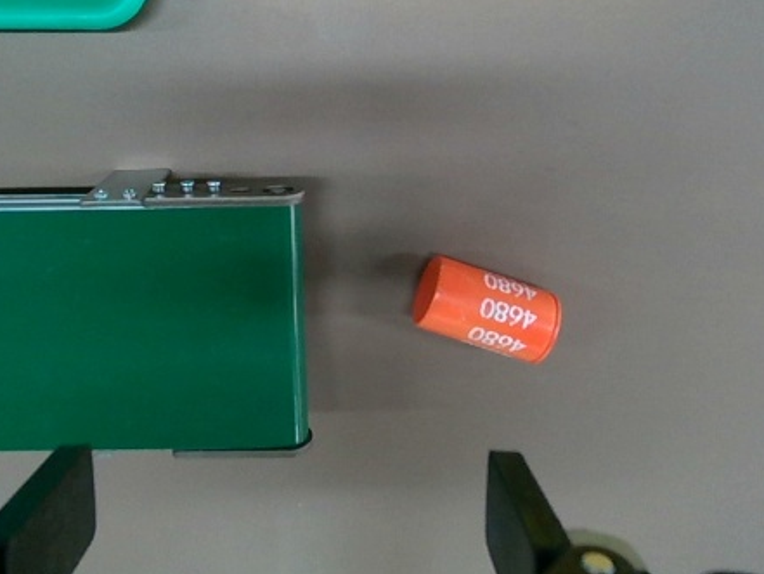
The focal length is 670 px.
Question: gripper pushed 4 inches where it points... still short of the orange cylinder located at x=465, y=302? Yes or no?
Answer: yes

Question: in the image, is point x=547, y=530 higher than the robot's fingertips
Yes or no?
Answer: No.

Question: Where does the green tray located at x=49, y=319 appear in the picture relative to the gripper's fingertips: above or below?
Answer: The green tray located at x=49, y=319 appears above the gripper's fingertips in the picture.

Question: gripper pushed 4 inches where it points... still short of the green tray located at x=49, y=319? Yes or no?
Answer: yes

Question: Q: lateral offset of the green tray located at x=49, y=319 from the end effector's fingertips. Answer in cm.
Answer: 14.7 centimeters to the left, more or less.

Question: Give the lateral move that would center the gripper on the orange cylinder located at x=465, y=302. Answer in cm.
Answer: Roughly 8.6 centimeters to the right for the orange cylinder located at x=465, y=302.

